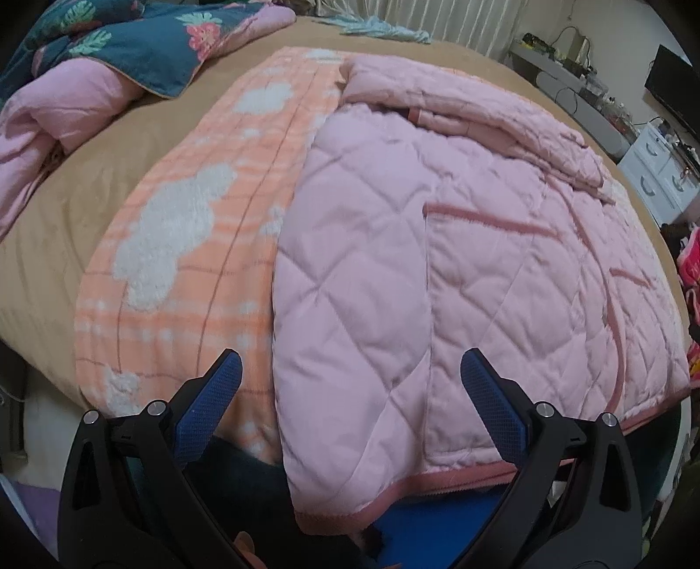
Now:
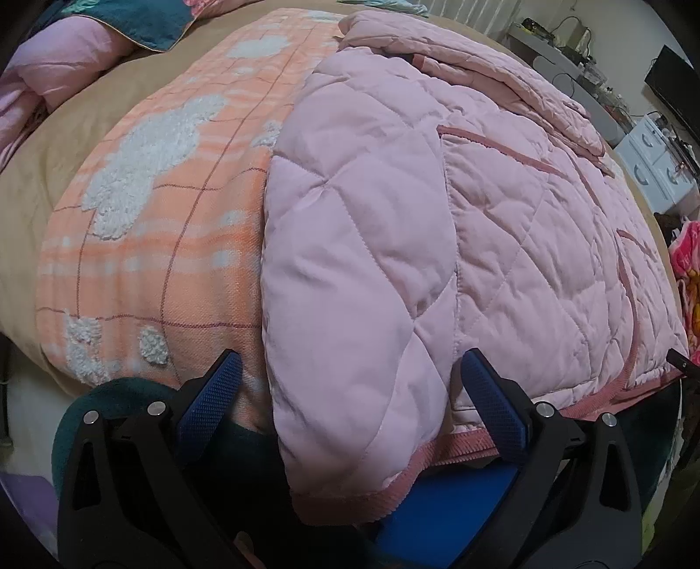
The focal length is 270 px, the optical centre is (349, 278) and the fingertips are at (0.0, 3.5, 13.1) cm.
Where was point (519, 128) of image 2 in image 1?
[510, 182]
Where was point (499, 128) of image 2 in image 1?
[488, 190]
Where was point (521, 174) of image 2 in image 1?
[501, 247]
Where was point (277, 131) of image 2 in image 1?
[281, 220]
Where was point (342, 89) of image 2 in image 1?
[336, 173]
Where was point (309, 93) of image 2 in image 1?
[307, 178]
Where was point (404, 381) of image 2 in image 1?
[376, 439]
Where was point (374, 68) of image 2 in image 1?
[368, 138]
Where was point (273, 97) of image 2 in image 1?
[278, 168]
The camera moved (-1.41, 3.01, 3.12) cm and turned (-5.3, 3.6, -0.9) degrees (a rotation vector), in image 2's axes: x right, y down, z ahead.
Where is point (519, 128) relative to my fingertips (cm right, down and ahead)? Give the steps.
In image 1: (510, 182)
Lens distortion: too large to triangulate
Depth by eye ≈ 19.7 cm
Right of the camera ≈ 16.8 cm
Down from the camera ≈ -14.9 cm
From the fingertips = (right, down, depth) - fingertips = (16.8, -14.9, 19.7) - (0.0, 3.5, 13.1) = (16.8, -18.4, 6.6) cm
Between the fingers? no
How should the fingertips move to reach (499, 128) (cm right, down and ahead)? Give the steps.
In image 1: (488, 190)
Lens distortion: too large to triangulate
Depth by eye ≈ 17.2 cm
Right of the camera ≈ 12.4 cm
Down from the camera ≈ -12.4 cm
From the fingertips = (right, down, depth) - fingertips = (12.4, -12.4, 17.2) - (0.0, 3.5, 13.1) = (12.4, -15.9, 4.1) cm
Between the fingers? no
